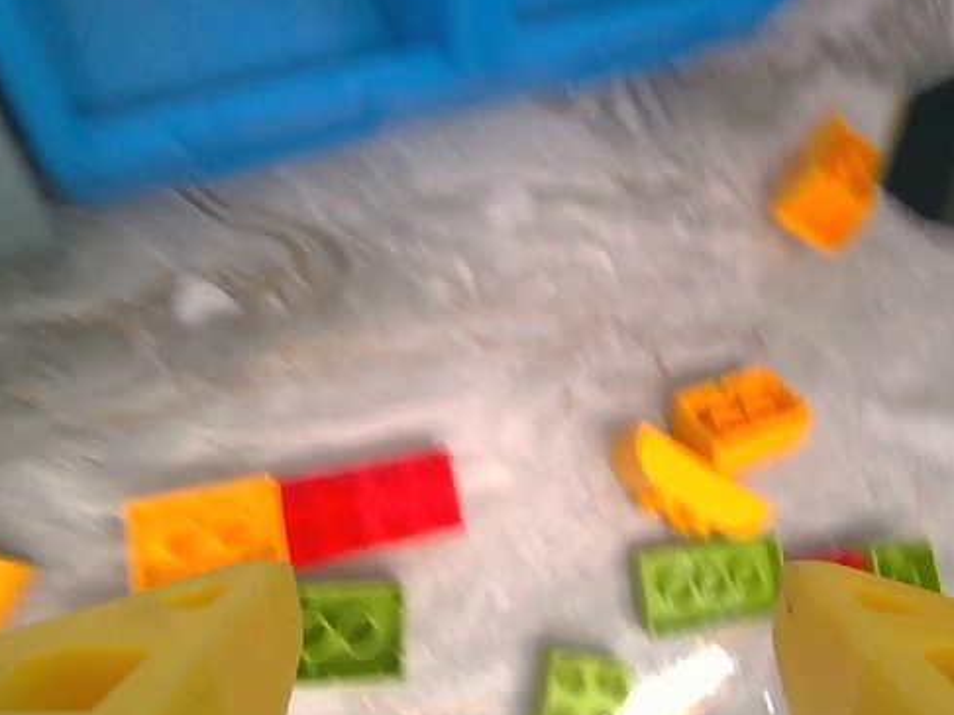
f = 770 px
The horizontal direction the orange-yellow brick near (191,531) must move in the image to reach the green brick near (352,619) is right.
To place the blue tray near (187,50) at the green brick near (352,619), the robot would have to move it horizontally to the right in the image.
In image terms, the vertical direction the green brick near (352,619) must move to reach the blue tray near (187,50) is up.
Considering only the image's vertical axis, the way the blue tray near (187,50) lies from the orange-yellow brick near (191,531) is up.
